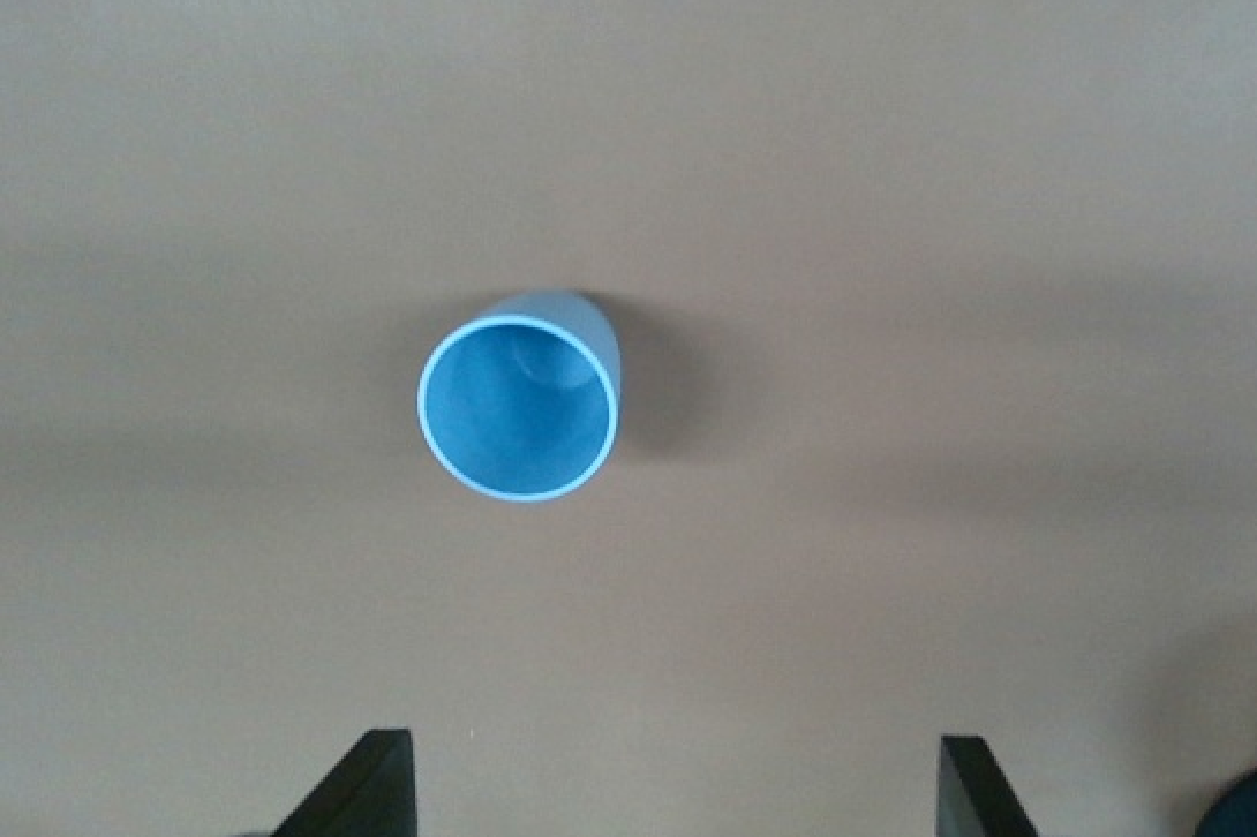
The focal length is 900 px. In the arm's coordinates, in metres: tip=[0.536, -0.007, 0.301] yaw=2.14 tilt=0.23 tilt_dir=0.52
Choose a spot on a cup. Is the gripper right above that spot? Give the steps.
Cup: pixel (520, 388)
Going straight down, the gripper lands at: (721, 343)
Offset right in the image ≈ -0.099 m
Offset up in the image ≈ -0.016 m
Image right, in the arm's axes = (cos(yaw), sin(yaw)) = (cos(2.14), sin(2.14)) = (-0.539, 0.842)
Image up, in the arm's axes = (-sin(yaw), cos(yaw)) = (-0.842, -0.539)
Move = offset right × image right + offset up × image up = -0.099 × (-0.539, 0.842) + (-0.016) × (-0.842, -0.539) = (0.067, -0.075) m
New position = tip + move = (0.536, -0.007) + (0.067, -0.075) = (0.603, -0.082) m
Distance to move = √(0.067² + (-0.075)²) = 0.101 m
Lined up (within 0.02 m)? 0.101 ≥ 0.02, so no
